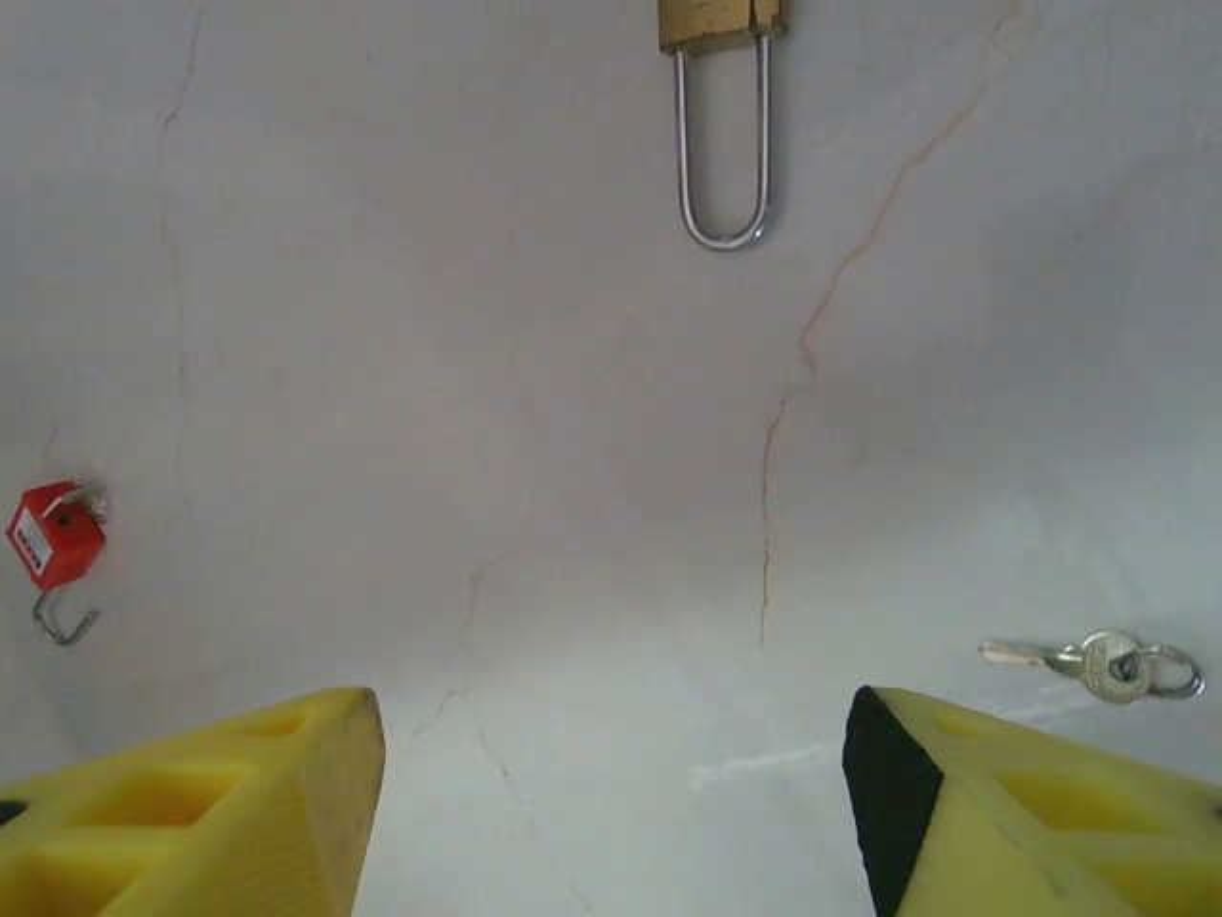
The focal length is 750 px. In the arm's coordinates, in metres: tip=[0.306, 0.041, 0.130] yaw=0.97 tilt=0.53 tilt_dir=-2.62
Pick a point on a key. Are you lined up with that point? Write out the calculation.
Key: at (1100, 663)
Going straight down, the gripper lands at: (830, 492)
Error right in the image: about 0.064 m
Error up in the image: about -0.032 m
Image right, in the arm's axes = (cos(yaw), sin(yaw)) = (cos(0.97), sin(0.97)) = (0.565, 0.825)
Image up, in the arm's axes = (-sin(yaw), cos(yaw)) = (-0.825, 0.565)
Move = error right * image right + error up * image up = 0.064 * (0.565, 0.825) + (-0.032) * (-0.825, 0.565) = (0.063, 0.035) m
Target = tip + move = (0.306, 0.041) + (0.063, 0.035) = (0.369, 0.076) m
Length of the move = sqrt(0.063^2 + 0.035^2) = 0.072 m
Lined up (within 0.02 m)? 0.072 >= 0.02, so no
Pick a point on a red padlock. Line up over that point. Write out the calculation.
Red padlock: at (58, 535)
Going straight down, the gripper lands at: (830, 492)
Error right in the image: about -0.365 m
Error up in the image: about -0.071 m
Image right, in the arm's axes = (cos(yaw), sin(yaw)) = (cos(0.97), sin(0.97)) = (0.565, 0.825)
Image up, in the arm's axes = (-sin(yaw), cos(yaw)) = (-0.825, 0.565)
Move = error right * image right + error up * image up = -0.365 * (0.565, 0.825) + (-0.071) * (-0.825, 0.565) = (-0.148, -0.341) m
Target = tip + move = (0.306, 0.041) + (-0.148, -0.341) = (0.158, -0.300) m
Length of the move = sqrt((-0.148)^2 + (-0.341)^2) = 0.372 m
Lined up before the move (within 0.02 m)? 0.372 >= 0.02, so no
